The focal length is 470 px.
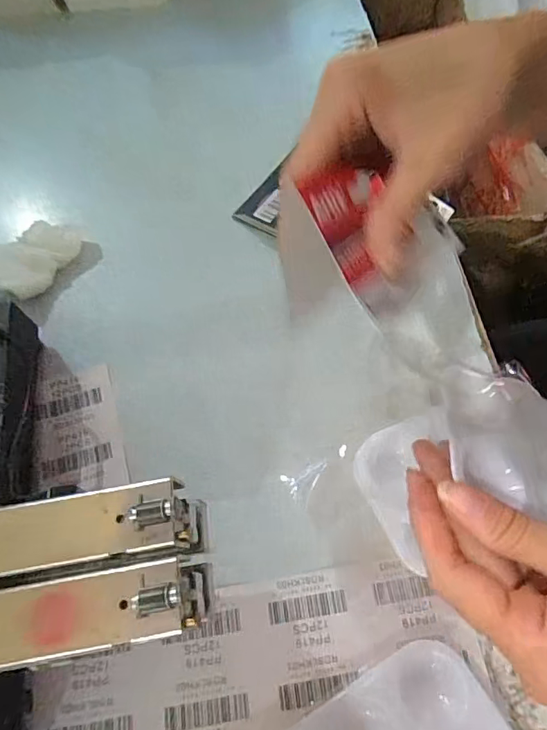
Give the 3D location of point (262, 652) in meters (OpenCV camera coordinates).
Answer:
(-0.006, 0.158, 0.258)

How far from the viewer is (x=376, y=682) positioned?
0.243 m

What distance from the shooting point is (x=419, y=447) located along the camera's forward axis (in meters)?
0.212

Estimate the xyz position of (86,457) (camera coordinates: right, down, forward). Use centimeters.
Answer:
(-11.8, 6.0, 30.7)

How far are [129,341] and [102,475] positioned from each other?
0.096 m

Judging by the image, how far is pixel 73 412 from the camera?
12.65 inches

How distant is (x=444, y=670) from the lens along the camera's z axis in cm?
24.1

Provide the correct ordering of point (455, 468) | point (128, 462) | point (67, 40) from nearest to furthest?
point (455, 468)
point (128, 462)
point (67, 40)

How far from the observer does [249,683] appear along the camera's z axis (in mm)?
251

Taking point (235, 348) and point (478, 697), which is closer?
point (478, 697)

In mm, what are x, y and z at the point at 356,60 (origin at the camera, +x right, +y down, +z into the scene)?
(33, -119, 186)

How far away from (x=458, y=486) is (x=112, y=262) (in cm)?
30.7

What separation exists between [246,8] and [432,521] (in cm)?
64.2

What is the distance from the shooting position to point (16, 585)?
17.5 cm

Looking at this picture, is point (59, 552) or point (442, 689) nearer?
point (59, 552)

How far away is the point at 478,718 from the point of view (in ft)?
0.743

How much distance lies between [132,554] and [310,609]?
134mm

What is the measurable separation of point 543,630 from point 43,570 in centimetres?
17.4

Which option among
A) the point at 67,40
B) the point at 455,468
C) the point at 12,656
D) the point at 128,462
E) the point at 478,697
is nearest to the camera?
the point at 12,656

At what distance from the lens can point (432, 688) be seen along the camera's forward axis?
0.237 metres

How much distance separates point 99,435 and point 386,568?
197 millimetres

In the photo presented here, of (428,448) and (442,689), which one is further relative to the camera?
(442,689)

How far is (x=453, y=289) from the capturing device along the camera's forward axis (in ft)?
1.100
